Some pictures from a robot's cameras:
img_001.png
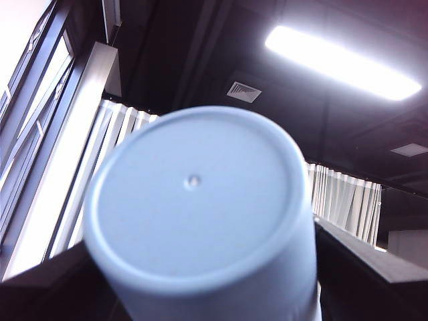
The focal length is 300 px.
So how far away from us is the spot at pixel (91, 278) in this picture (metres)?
0.099 metres
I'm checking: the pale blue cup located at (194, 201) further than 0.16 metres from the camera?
Nope
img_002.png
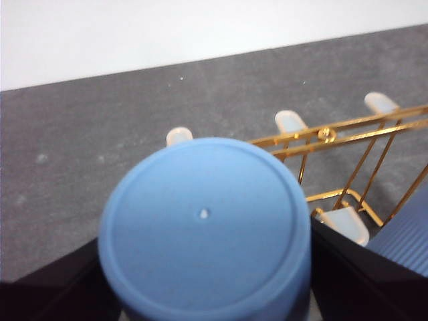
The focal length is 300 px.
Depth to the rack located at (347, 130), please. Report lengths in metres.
0.234 metres
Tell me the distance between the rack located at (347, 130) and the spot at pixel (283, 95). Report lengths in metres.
0.303 metres
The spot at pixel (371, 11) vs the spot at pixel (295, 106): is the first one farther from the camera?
Yep
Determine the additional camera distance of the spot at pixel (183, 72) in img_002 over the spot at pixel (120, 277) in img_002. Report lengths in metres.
0.507 metres
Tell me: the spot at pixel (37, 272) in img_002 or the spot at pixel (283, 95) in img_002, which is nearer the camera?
The spot at pixel (37, 272) in img_002
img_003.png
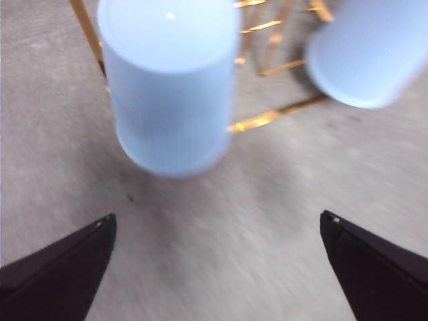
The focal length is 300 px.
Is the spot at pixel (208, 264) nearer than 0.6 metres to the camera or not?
Yep
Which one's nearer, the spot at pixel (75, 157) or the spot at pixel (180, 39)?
The spot at pixel (180, 39)
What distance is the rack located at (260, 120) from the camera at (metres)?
0.284 metres
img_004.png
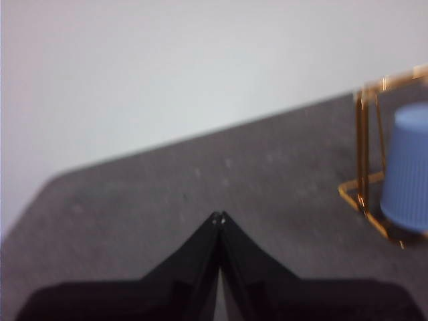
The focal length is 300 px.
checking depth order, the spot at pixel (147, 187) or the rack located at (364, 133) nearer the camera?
The rack located at (364, 133)
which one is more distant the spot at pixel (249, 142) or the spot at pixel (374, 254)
The spot at pixel (249, 142)
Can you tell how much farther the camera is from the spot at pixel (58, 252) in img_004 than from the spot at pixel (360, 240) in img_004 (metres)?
0.118 metres
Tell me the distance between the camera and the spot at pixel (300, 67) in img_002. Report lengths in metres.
0.586 metres
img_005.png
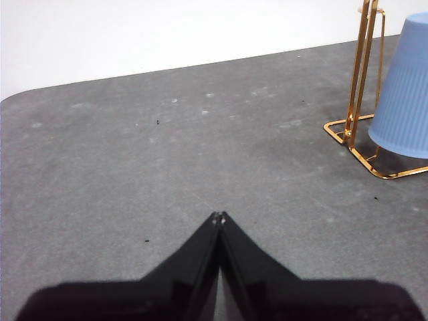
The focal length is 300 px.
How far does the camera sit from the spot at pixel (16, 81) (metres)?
0.664 metres
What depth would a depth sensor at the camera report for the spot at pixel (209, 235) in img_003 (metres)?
0.248 metres
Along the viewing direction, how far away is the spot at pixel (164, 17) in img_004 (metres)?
0.634 metres
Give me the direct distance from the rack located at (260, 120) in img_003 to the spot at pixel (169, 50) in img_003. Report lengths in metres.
0.172 metres
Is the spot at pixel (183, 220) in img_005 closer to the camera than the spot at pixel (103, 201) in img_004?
Yep
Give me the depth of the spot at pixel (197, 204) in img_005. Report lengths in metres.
0.310 metres
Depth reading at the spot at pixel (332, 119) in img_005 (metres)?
0.425 metres
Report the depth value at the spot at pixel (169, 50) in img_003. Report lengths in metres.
0.123 metres
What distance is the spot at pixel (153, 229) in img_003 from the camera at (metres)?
0.246 metres
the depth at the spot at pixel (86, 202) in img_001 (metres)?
0.085 metres
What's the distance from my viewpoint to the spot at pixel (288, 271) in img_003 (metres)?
0.245 metres
